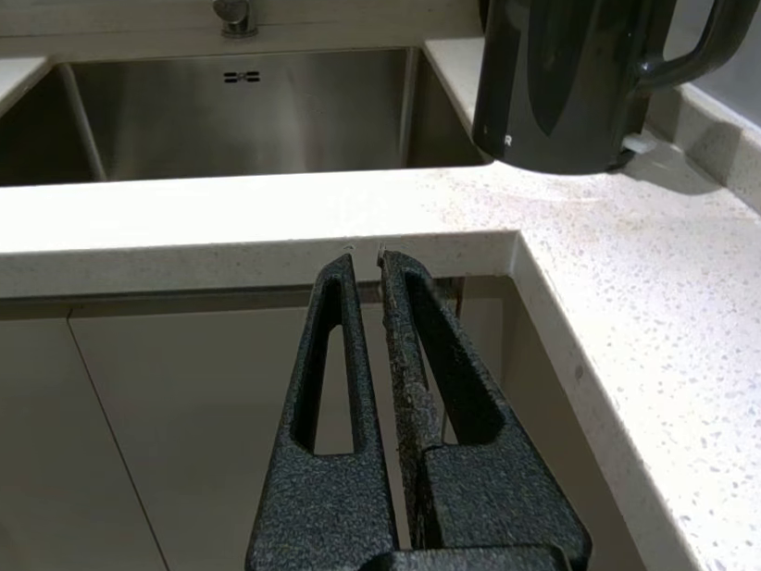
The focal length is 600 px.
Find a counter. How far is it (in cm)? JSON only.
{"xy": [707, 323], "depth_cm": 32.9}
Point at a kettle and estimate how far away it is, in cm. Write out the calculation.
Location: (567, 65)
Endpoints: (481, 64), (723, 64)
Size in the image = 723 - 481 = 242 px
True size: about 16.7 cm
Distance from the camera = focal length * true size / size in the image = 600 * 16.7 / 242 = 41.4 cm
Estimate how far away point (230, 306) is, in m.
0.459
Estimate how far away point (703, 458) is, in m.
0.262
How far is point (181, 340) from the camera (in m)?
0.479
